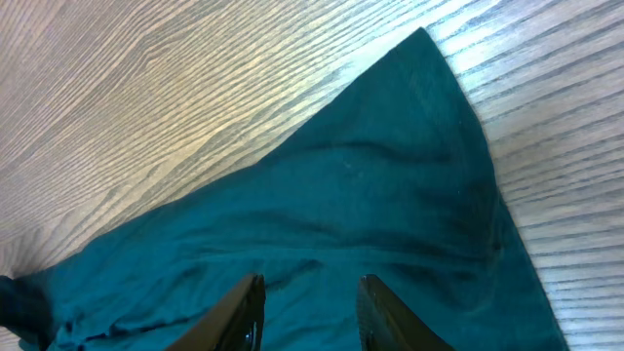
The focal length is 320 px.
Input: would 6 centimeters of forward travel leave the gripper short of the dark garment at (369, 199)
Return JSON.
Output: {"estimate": true}
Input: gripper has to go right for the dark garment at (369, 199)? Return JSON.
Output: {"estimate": true}
